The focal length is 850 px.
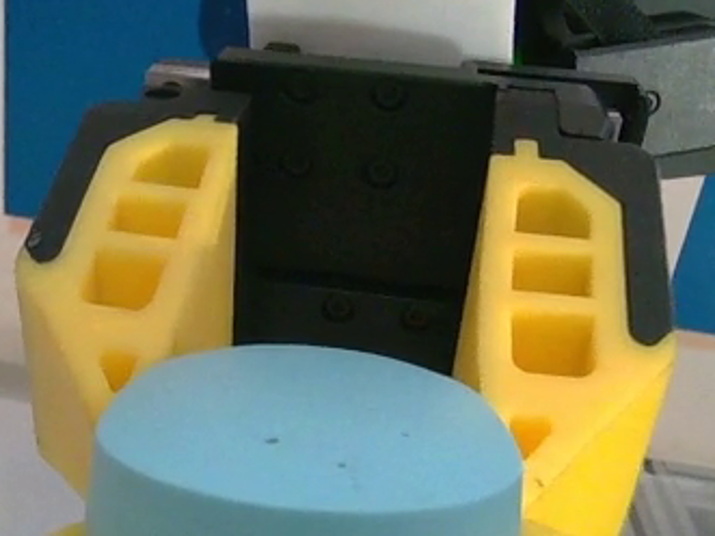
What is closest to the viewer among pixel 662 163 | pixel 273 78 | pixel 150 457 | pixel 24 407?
pixel 150 457

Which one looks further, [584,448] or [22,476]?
[22,476]

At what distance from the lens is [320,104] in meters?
0.152

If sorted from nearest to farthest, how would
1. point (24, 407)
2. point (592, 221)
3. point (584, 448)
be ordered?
1. point (584, 448)
2. point (592, 221)
3. point (24, 407)

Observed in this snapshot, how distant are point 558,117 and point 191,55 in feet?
1.736

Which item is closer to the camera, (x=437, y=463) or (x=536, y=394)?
(x=437, y=463)

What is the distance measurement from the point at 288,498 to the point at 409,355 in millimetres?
108

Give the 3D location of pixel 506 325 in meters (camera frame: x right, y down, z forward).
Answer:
(0.019, 0.007, 0.111)

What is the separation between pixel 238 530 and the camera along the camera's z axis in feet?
0.205

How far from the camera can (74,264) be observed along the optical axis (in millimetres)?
115

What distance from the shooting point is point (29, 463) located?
59.9cm

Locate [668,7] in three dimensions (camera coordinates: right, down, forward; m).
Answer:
(0.079, -0.066, 0.222)

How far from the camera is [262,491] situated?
6.4cm

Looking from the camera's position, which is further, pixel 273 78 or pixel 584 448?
pixel 273 78

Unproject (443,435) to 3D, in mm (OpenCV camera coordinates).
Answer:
(8, 15, 77)

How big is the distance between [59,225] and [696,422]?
2.303ft

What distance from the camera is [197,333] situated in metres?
0.123

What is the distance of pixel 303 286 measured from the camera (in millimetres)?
167

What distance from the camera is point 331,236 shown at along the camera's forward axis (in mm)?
164

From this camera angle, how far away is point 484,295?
11.4 centimetres

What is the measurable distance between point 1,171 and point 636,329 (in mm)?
653
